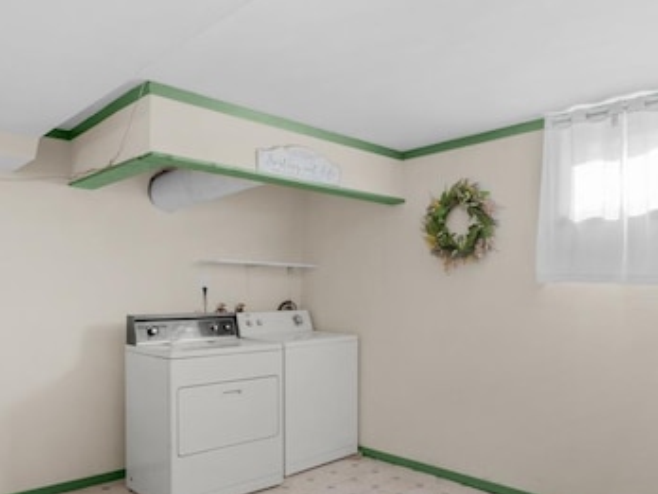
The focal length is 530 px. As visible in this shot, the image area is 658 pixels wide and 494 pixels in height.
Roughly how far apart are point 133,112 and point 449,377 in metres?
2.60

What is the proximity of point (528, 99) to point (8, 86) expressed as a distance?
255 centimetres

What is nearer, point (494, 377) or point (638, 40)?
point (638, 40)

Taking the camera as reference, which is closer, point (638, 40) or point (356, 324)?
point (638, 40)

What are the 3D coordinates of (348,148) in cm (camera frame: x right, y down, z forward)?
(16, -67, 374)

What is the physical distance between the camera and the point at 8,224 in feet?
11.5

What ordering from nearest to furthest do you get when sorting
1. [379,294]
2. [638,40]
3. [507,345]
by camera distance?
[638,40], [507,345], [379,294]

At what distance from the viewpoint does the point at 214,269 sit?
4359 mm

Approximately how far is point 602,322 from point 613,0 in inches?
68.4

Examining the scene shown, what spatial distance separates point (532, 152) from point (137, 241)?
2.82m

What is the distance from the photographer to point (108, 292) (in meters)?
3.85

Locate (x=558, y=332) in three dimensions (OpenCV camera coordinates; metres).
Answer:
(1.41, 0.52, 3.08)

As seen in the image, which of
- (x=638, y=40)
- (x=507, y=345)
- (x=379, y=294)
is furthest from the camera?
(x=379, y=294)

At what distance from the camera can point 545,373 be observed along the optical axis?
3.12m

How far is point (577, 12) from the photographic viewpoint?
201 cm

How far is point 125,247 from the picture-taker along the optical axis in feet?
12.9

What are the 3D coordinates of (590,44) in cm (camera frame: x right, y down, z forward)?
(114, -87, 227)

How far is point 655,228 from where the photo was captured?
105 inches

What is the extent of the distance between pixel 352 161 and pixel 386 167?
0.36 m

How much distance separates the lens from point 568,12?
2.02m

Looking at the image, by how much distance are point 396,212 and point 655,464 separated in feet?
7.92

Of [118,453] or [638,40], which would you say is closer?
[638,40]

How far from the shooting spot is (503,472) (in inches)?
129
